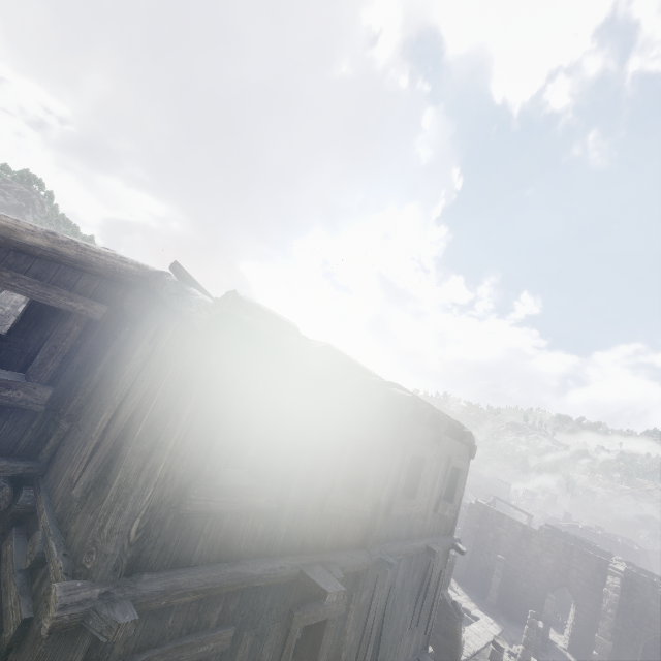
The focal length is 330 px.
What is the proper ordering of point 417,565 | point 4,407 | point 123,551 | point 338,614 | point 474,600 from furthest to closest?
point 474,600
point 417,565
point 338,614
point 4,407
point 123,551

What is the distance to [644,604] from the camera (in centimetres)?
2253

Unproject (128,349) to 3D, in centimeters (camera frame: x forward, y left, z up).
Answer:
(459, 281, -27)

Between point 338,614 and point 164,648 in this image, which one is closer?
point 164,648

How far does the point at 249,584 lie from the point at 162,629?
947 millimetres

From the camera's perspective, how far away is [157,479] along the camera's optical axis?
3.12 meters

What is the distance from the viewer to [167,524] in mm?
3287

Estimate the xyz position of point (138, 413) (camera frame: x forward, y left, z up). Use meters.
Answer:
(3.49, 2.02, -0.88)

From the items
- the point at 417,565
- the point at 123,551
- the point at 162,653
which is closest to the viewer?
the point at 123,551

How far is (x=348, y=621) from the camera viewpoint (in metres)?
5.72

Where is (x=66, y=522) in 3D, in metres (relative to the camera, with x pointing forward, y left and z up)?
(3.39, 2.70, -1.96)

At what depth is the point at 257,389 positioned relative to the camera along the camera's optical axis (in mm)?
3922

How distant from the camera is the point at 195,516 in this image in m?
3.51

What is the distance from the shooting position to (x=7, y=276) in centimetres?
386

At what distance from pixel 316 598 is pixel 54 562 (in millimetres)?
3756

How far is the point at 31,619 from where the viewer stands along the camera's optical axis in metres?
3.01

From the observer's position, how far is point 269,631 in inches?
174

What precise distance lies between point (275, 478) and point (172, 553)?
1.32 meters

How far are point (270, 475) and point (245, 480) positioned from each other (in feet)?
1.05

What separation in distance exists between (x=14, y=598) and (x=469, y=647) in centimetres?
2448

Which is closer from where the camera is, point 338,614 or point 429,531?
point 338,614

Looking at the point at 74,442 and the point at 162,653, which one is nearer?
the point at 162,653

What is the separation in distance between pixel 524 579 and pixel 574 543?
10406 mm
